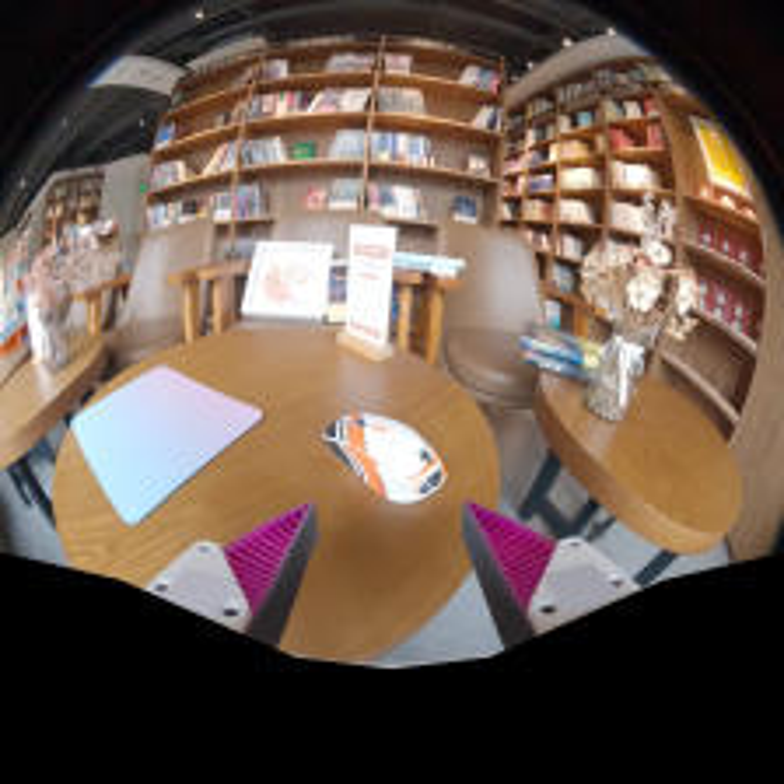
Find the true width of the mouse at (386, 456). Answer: Around 2.5 in.
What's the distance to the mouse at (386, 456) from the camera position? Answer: Around 10.1 in.
